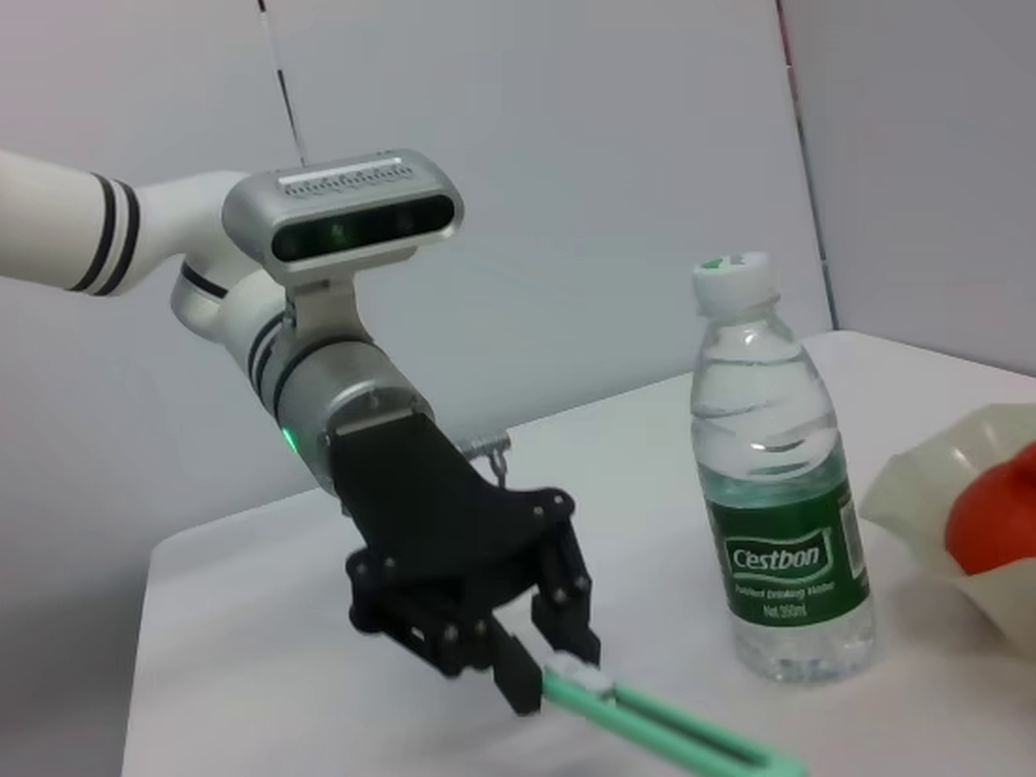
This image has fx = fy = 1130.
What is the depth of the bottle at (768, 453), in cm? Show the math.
Physical size: about 17.8 cm
Edges: (727, 258), (818, 682)
Apparent size = sqrt((818 - 727)^2 + (682 - 258)^2) = 434 px
Depth = focal length * physical size / apparent size = 1130 * 17.8 / 434 = 46.3 cm
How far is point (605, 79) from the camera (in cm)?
89.2
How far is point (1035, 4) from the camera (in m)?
0.657
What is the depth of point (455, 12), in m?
0.858
